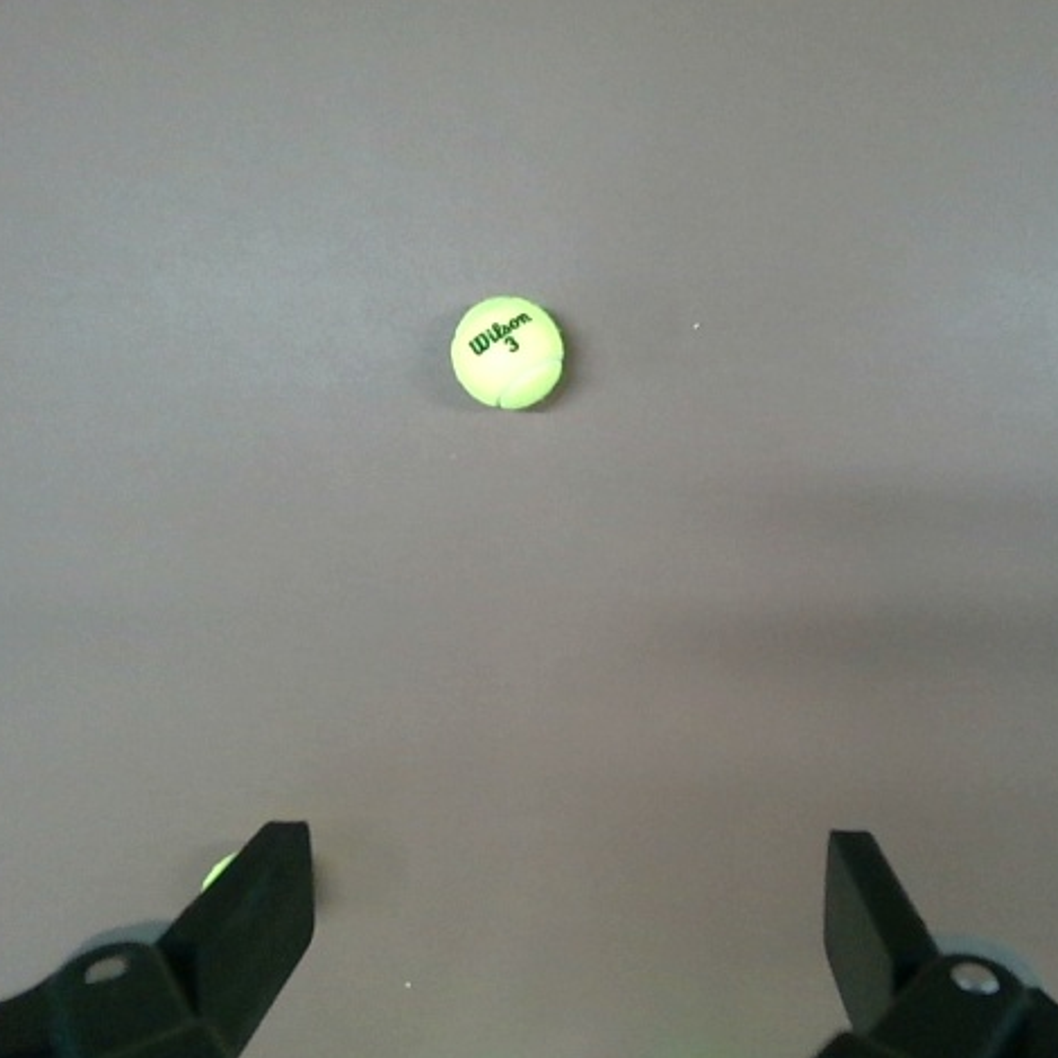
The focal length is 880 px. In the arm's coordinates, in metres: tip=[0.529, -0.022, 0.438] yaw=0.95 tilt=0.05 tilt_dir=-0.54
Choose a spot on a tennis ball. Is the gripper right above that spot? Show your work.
Tennis ball: pixel (506, 341)
Going straight down, the gripper lands at: (608, 549)
Gap right in the picture ≈ -0.056 m
Gap up in the picture ≈ 0.136 m
Picture right, in the arm's axes = (cos(yaw), sin(yaw)) = (cos(0.95), sin(0.95)) = (0.582, 0.813)
Picture up, in the arm's axes = (-sin(yaw), cos(yaw)) = (-0.813, 0.582)
Move = gap right × picture right + gap up × picture up = -0.056 × (0.582, 0.813) + 0.136 × (-0.813, 0.582) = (-0.143, 0.034) m
Goal = tip + move = (0.529, -0.022) + (-0.143, 0.034) = (0.386, 0.012) m
Length of the move = √((-0.143)² + 0.034²) = 0.147 m
Lined up (within 0.02 m)? 0.147 ≥ 0.02, so no
